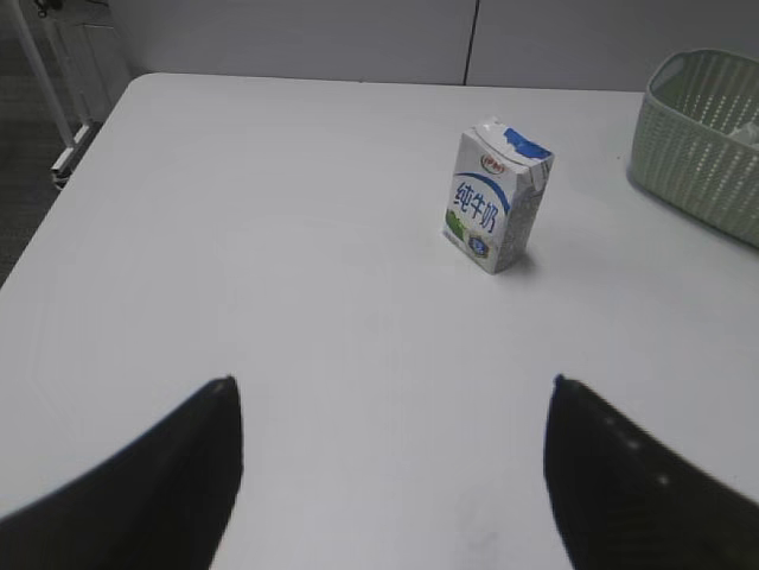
<question>How far in front of the tool tip does the carton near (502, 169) sit along the gripper's pointing direction, ignoring sideways offset? Reply in plain English.</question>
<answer>0.324 m forward.</answer>
<question>How far must I translate sideways so my jaws align with the carton? Reply in plain English.</question>
<answer>Maybe 0.083 m to the right.</answer>
